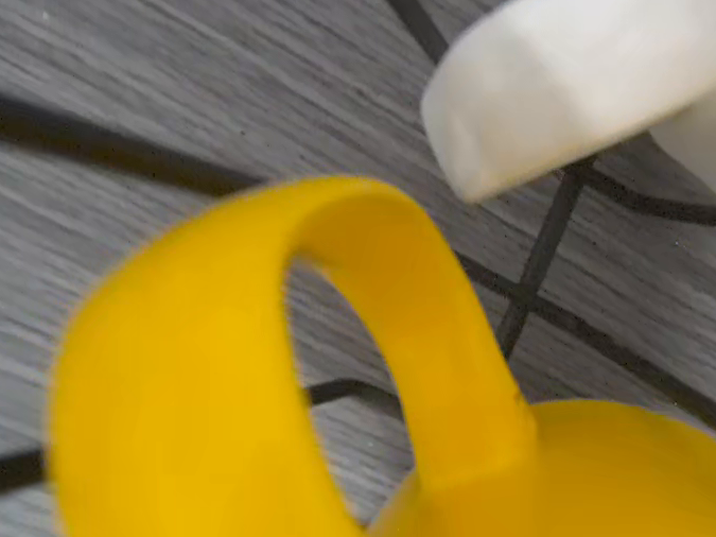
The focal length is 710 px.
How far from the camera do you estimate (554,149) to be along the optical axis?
0.07 metres

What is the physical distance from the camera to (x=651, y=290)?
5.74 inches

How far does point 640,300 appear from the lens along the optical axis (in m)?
0.15

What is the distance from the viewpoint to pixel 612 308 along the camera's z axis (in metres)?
0.15

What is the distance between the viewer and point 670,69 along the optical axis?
61mm

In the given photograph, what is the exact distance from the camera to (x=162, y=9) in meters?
0.15

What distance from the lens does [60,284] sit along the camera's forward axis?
6.07 inches

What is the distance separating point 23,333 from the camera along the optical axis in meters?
0.15

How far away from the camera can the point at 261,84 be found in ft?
0.49

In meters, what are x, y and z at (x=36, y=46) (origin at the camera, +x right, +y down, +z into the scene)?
(-0.052, -0.034, 0.152)
